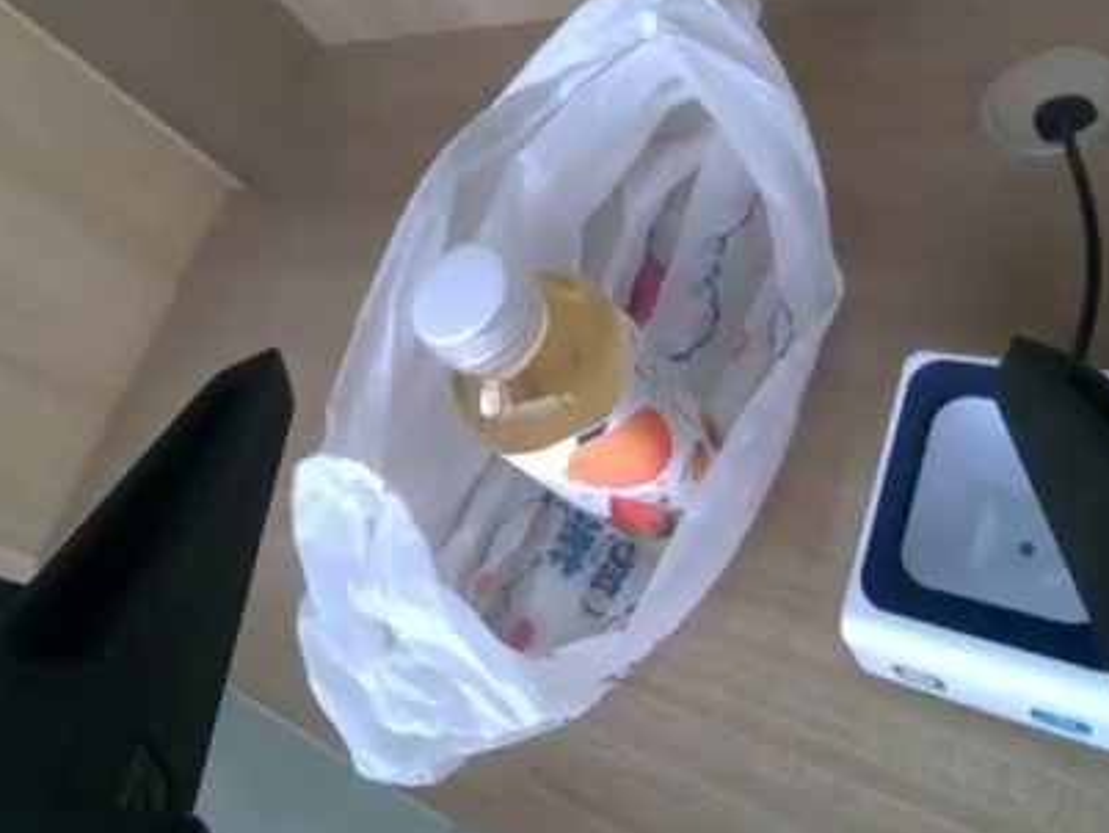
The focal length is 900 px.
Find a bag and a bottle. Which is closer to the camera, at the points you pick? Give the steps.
Bag: at (627, 175), depth ≈ 48.6 cm
Bottle: at (572, 395), depth ≈ 29.5 cm
Comparison: 29.5 < 48.6
Closer to the camera: bottle
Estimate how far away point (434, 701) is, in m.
0.336
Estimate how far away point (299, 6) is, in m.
0.699
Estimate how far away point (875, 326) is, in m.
0.408
